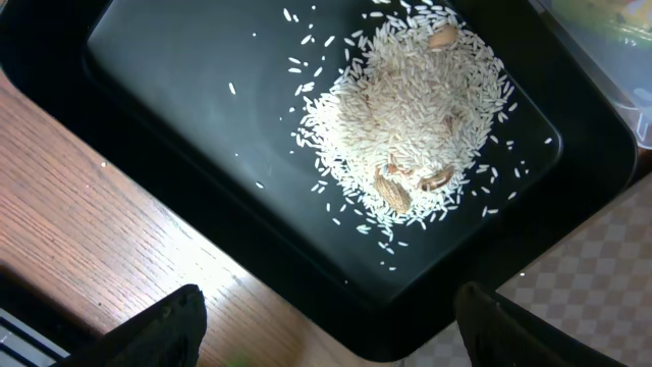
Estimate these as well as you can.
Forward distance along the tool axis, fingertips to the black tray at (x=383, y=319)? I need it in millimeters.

Close to 92 mm.

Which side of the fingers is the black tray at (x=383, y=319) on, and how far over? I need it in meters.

0.04 m to the right, approximately.

